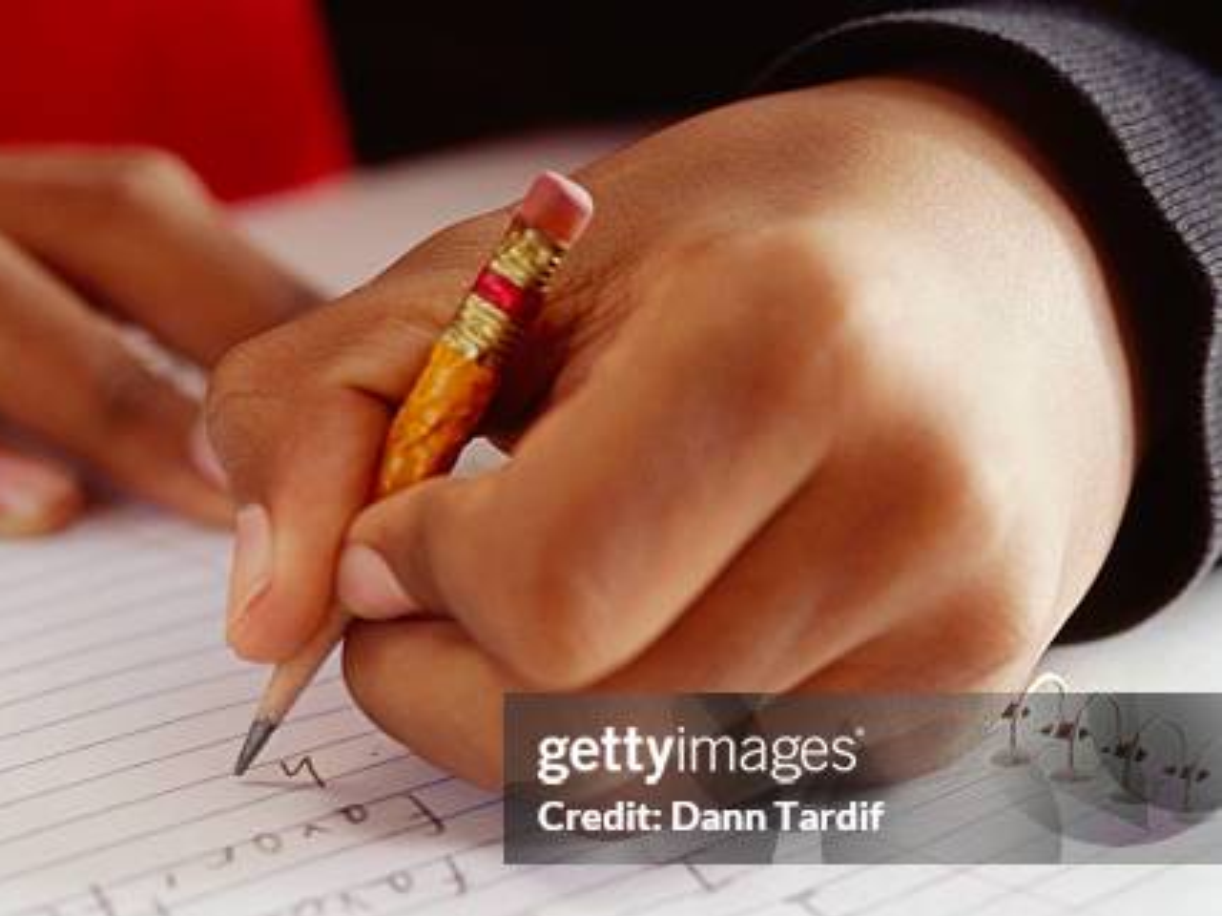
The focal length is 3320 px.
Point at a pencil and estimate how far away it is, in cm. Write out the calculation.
Pixel: (447, 396)
Edge pixels: (241, 768), (568, 178)
Apparent size = sqrt((568 - 241)^2 + (768 - 178)^2) = 675 px
Physical size ≈ 7.0 cm
Distance = focal length * physical size / apparent size = 3320 * 7.0 / 675 = 34.4 cm
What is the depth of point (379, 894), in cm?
34.3
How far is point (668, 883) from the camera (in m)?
0.34
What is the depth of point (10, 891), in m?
0.34
